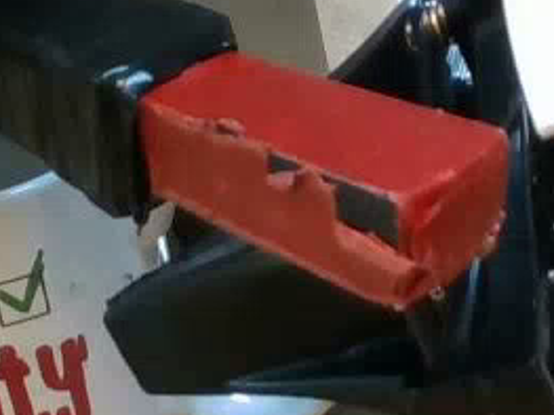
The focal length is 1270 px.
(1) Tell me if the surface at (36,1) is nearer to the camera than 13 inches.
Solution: Yes
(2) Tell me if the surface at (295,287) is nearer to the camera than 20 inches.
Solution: Yes
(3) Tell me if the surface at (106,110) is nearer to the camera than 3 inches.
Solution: No
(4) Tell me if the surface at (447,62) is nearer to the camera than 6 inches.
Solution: No
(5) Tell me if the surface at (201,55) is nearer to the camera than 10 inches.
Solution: Yes
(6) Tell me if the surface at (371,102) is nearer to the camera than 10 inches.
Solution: Yes
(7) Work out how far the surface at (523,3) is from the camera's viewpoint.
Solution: About 9 inches
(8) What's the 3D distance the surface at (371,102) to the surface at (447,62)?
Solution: About 4 inches
